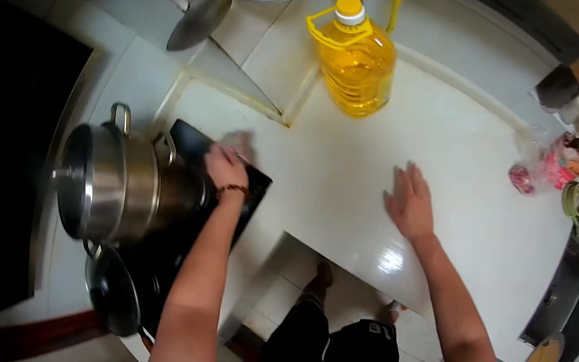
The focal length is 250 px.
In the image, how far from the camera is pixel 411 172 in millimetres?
531

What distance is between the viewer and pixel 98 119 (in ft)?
1.872

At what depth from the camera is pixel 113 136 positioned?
39.7 cm

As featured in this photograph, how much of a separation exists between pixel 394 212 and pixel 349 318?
3.665 feet

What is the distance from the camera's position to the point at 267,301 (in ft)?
4.369

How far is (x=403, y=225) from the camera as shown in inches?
18.72

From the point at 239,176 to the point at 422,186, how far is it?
1.314ft

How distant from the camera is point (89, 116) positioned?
53.7 centimetres

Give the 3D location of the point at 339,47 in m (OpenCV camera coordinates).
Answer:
(0.079, -0.210, 0.349)

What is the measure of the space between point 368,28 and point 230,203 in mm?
399

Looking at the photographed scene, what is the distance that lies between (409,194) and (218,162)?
1.337 feet

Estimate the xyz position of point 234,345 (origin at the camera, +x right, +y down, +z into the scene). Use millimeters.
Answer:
(-334, 1016, 1289)

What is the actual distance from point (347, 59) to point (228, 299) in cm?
73.3

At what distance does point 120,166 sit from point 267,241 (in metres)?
0.416

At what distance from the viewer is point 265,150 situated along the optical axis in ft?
2.284

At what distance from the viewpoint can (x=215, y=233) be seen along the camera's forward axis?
0.412 metres

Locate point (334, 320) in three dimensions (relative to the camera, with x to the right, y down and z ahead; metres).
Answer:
(0.286, 0.860, 1.374)

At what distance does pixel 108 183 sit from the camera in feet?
1.167
